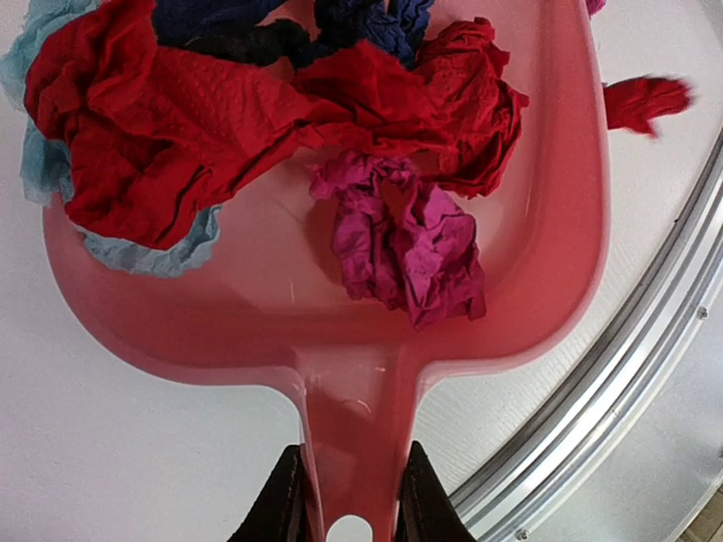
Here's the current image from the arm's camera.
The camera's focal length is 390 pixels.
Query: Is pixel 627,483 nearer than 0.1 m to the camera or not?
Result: no
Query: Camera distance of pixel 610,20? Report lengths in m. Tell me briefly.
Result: The z-distance from the camera to pixel 610,20 is 0.183 m.
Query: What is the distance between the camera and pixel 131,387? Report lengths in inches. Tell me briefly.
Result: In camera coordinates, pixel 131,387 has a depth of 6.9 in.
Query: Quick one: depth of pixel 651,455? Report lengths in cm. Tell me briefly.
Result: Along the camera's viewing axis, pixel 651,455 is 26.4 cm out.
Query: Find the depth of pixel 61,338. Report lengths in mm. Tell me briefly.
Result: Along the camera's viewing axis, pixel 61,338 is 163 mm out.
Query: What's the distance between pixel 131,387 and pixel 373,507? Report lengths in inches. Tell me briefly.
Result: Taking depth into account, pixel 131,387 and pixel 373,507 are 6.4 in apart.
